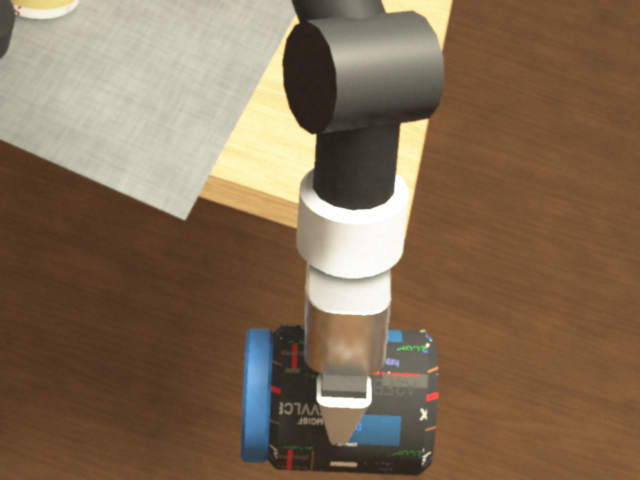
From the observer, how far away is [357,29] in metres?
1.055

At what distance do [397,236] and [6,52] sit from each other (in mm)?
628

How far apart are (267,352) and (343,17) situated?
210mm

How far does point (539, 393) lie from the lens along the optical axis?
2494 mm

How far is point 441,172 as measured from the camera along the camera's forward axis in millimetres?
2701

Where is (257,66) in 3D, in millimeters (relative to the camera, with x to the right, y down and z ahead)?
(-50, -139, 1741)

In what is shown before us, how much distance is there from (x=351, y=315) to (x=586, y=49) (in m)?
1.902

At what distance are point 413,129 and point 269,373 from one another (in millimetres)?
598

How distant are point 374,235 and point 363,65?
0.102m

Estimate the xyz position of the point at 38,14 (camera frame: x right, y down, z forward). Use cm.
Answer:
(-22.0, -17.6, 169.6)

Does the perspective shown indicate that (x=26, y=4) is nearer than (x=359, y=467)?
No

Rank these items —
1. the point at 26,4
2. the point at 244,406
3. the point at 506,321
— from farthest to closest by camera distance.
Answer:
the point at 506,321 → the point at 26,4 → the point at 244,406

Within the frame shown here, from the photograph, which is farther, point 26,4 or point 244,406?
point 26,4

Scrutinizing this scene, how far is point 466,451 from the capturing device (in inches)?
94.63

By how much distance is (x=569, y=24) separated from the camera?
297.6cm

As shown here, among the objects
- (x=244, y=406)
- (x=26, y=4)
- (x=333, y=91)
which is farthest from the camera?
(x=26, y=4)

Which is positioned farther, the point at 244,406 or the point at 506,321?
the point at 506,321

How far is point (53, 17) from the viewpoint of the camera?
1.705 metres

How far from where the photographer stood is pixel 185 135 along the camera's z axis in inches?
65.51

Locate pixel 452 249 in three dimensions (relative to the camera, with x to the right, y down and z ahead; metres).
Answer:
(0.159, 0.011, 2.614)

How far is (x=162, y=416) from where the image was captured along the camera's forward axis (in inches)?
91.23

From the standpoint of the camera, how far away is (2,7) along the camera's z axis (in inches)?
65.01

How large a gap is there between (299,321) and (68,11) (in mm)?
819
